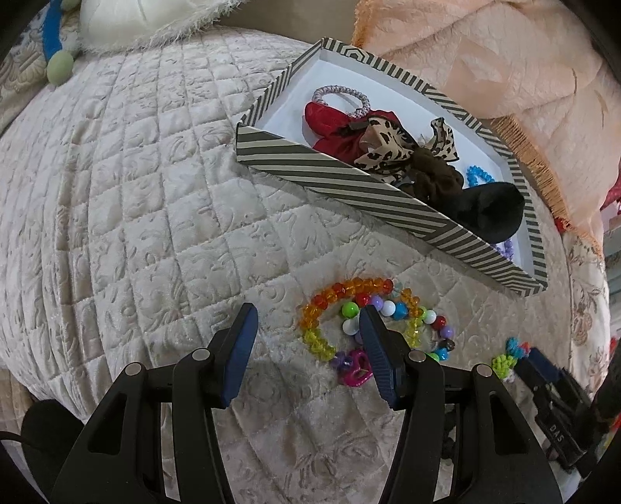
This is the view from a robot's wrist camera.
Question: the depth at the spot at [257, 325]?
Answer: Estimated at 4.6 inches.

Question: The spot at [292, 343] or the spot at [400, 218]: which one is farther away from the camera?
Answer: I think the spot at [400, 218].

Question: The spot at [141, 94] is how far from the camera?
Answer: 6.2 inches or so.

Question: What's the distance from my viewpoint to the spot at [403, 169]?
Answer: Looks like 6.2 inches.

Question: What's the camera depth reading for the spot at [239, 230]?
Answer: The depth is 5.4 inches.

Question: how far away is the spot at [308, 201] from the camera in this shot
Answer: 6.1 inches, roughly.

